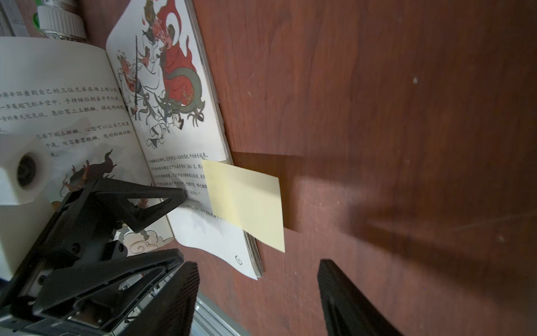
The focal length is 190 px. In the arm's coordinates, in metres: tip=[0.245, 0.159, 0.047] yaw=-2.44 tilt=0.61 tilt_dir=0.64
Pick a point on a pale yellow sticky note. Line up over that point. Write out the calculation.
Pale yellow sticky note: at (245, 196)
Where the gripper would land: (298, 222)
Error right in the picture ≈ -0.044 m
Error up in the picture ≈ 0.004 m
Picture right, in the arm's axes = (cos(yaw), sin(yaw)) = (cos(-2.44), sin(-2.44)) = (-0.764, -0.645)
Picture up, in the arm's axes = (-sin(yaw), cos(yaw)) = (0.645, -0.764)
Move = error right · picture right + error up · picture up = -0.044 · (-0.764, -0.645) + 0.004 · (0.645, -0.764) = (0.036, 0.025) m
New position = tip + move = (0.245, 0.159) + (0.036, 0.025) = (0.281, 0.184) m
Distance to move = √(0.036² + 0.025²) = 0.044 m
Already lined up (within 0.02 m)? 0.044 ≥ 0.02, so no
